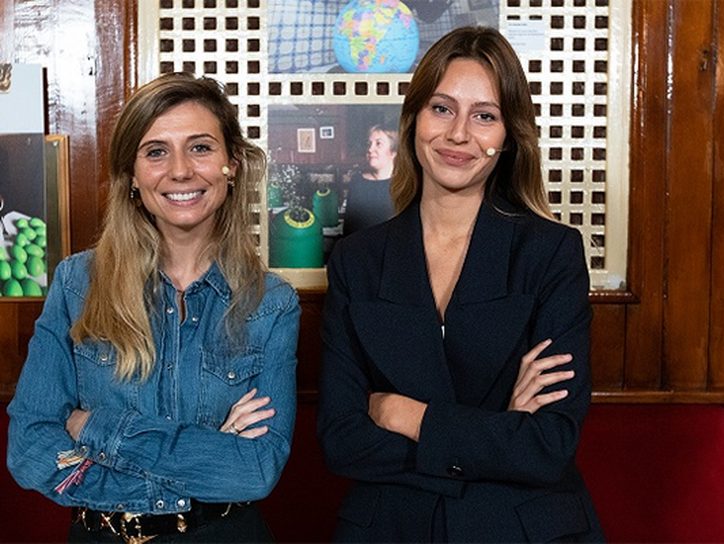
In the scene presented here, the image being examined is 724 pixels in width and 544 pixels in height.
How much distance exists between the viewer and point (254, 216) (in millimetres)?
2530

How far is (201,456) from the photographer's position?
1718mm

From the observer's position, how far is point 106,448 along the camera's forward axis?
5.66 feet

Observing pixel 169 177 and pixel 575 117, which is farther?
pixel 575 117

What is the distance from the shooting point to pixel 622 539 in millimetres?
2456

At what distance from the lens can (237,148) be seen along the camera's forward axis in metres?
1.94

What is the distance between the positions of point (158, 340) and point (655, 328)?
126 centimetres

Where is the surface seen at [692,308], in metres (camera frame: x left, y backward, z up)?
(-0.79, -2.53, -0.09)

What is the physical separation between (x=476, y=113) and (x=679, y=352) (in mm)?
999

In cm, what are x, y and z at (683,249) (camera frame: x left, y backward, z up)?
(-77, -251, 5)

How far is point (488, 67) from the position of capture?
1855 mm

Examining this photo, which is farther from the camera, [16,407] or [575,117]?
[575,117]

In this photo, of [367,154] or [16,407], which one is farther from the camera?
[367,154]

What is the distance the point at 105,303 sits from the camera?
1837 mm

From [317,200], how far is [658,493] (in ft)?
3.46

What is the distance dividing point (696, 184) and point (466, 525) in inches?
46.1

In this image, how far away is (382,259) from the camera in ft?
6.33

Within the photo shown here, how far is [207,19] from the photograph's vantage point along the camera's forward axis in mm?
2500

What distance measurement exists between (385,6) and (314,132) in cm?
34

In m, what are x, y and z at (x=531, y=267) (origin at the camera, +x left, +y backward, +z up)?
(-0.30, -1.84, 0.01)

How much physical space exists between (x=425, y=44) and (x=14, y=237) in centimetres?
108
